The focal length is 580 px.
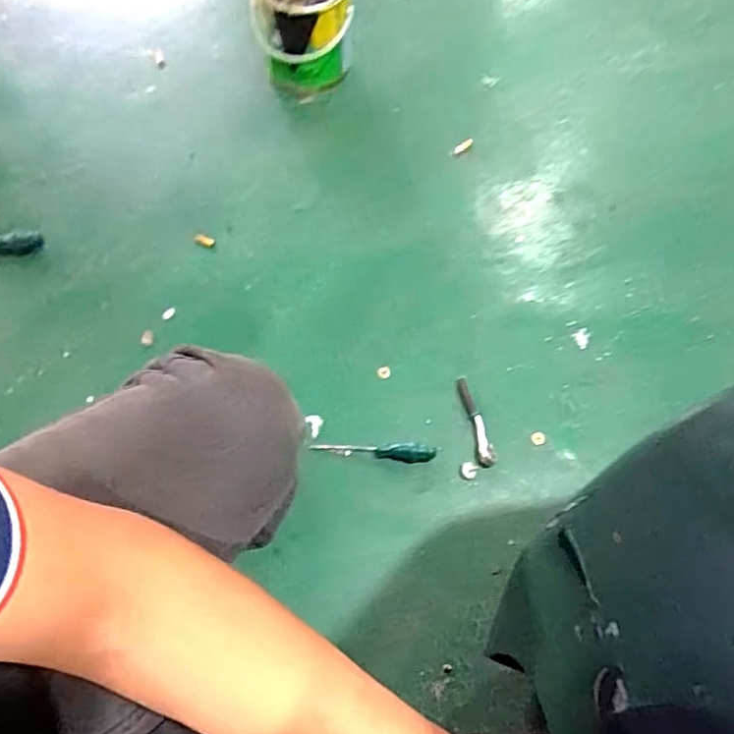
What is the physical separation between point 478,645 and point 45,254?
911mm

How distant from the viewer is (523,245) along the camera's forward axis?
104.0 cm

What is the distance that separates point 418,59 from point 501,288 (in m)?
0.69

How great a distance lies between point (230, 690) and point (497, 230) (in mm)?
900

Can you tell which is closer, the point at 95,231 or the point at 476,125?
the point at 95,231

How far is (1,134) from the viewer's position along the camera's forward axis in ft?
3.86

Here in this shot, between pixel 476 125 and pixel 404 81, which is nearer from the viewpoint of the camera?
pixel 476 125

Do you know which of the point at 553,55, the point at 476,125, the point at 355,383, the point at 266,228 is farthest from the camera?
the point at 553,55

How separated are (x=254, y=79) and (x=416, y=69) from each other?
45.2 centimetres

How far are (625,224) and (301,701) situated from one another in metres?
0.99

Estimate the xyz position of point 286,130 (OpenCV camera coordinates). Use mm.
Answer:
(-137, -394, 1062)

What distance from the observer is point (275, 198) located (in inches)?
40.50

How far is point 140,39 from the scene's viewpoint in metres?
1.21

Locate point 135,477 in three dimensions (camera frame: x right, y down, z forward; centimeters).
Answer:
(-14.0, 6.7, 34.6)

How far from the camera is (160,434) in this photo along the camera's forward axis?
35.7cm

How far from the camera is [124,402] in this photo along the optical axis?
14.76 inches

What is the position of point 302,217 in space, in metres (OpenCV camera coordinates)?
(-0.109, -0.245, 1.032)

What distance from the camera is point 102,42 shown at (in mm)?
1222

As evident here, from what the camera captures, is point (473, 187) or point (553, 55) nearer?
point (473, 187)

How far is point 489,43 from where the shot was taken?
1.38 metres

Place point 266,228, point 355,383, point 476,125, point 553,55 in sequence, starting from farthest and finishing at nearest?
1. point 553,55
2. point 476,125
3. point 266,228
4. point 355,383

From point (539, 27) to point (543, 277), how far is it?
68.7cm

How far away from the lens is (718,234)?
3.419 ft
